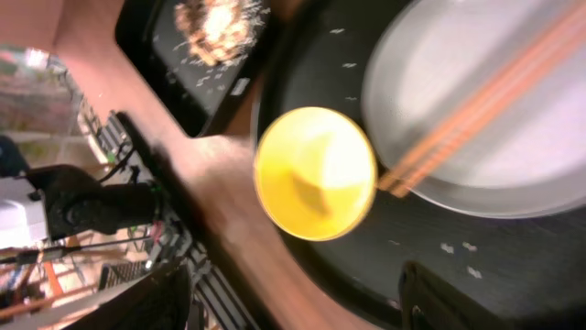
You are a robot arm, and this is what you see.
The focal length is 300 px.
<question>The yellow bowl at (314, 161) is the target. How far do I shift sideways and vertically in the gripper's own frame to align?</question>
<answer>right 0.9 inches, down 2.3 inches</answer>
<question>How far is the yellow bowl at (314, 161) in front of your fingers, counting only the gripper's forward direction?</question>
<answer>around 8.6 inches</answer>
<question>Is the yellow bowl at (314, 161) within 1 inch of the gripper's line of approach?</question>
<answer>no</answer>
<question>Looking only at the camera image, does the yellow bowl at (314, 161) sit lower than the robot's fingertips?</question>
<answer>no</answer>
